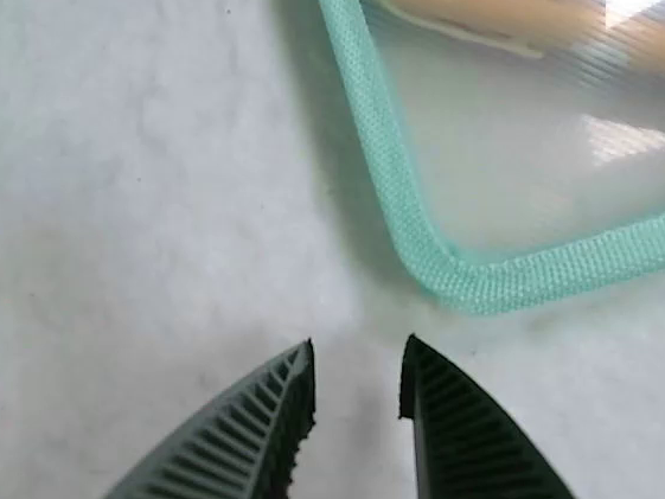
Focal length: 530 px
The camera sees pixel (x=7, y=13) at a depth of 186 millimetres.
Along the camera's viewing axis, pixel (x=151, y=398) is 150 millimetres out.
The camera sees pixel (x=620, y=30) at a depth of 145 millimetres.
A straight line from pixel (x=199, y=362) to pixel (x=620, y=30) would be 146 millimetres long.
